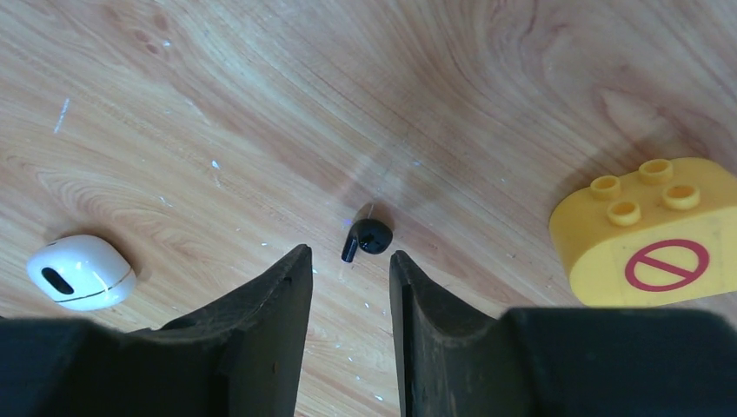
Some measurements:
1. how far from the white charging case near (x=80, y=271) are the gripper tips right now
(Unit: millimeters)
150
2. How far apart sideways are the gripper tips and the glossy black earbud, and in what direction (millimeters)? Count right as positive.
8
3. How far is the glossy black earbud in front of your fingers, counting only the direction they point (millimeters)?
15
